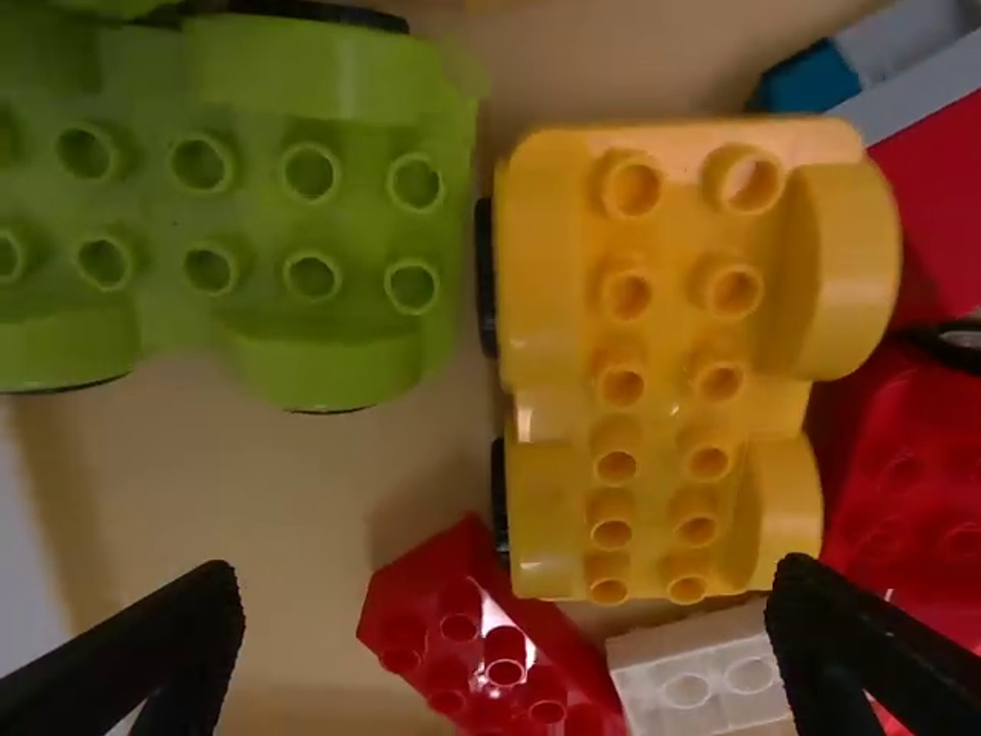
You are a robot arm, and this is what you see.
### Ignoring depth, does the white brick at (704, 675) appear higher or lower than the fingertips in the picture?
lower

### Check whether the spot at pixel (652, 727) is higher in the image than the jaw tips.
no

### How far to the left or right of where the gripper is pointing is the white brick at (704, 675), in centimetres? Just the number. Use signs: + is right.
4.8

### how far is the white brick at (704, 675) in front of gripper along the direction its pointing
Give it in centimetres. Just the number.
2.7

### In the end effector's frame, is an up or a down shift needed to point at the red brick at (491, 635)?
down

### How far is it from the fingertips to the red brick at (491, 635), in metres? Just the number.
0.047

